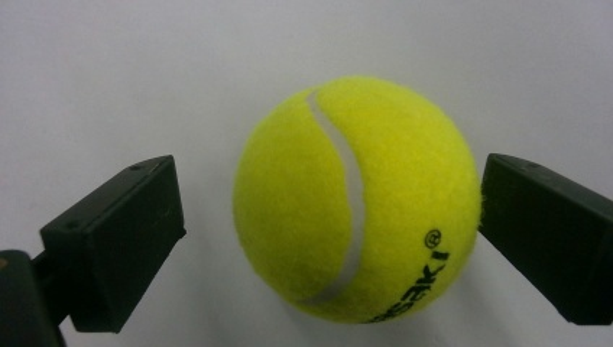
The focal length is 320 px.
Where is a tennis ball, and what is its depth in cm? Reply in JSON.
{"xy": [359, 195], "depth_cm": 6.0}
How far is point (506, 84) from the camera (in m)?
0.123
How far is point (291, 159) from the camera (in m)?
0.067
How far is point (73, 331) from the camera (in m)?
0.110
